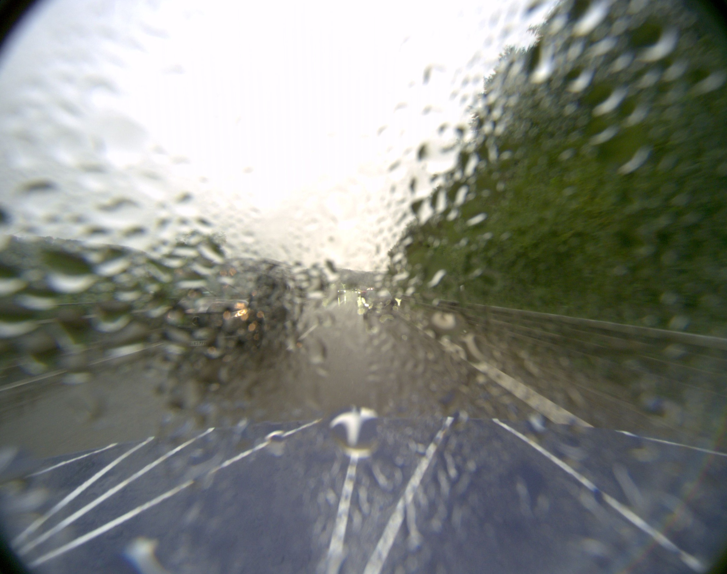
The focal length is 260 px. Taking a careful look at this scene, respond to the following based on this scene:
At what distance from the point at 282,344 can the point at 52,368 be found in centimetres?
482

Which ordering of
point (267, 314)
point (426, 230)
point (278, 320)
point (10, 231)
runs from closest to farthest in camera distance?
1. point (267, 314)
2. point (278, 320)
3. point (10, 231)
4. point (426, 230)

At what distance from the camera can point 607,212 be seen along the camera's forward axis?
19.2 feet

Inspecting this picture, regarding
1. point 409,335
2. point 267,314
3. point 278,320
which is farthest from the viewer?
point 409,335

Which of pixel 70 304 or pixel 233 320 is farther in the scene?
pixel 70 304

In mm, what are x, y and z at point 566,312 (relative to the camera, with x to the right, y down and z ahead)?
(5886, 655, 7454)

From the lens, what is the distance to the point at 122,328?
7950 millimetres

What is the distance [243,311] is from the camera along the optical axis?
619 cm

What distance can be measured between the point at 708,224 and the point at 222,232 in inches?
974

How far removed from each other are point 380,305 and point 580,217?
9.27m

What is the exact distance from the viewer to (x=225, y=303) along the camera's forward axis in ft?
20.8

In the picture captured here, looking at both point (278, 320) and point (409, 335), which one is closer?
point (278, 320)

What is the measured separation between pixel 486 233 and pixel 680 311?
7806 millimetres

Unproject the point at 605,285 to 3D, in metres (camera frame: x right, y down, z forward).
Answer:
(5.41, -0.09, 5.74)

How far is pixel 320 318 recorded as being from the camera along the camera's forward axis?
13.5m

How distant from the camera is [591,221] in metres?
7.12

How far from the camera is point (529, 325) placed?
5.40m

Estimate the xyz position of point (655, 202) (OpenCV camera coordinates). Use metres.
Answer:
(6.61, -1.98, 5.81)

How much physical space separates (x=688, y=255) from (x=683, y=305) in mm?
971

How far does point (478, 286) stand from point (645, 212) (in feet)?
21.6

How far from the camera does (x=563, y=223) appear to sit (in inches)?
309

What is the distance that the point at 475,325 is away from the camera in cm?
792

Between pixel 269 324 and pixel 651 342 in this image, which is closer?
pixel 651 342
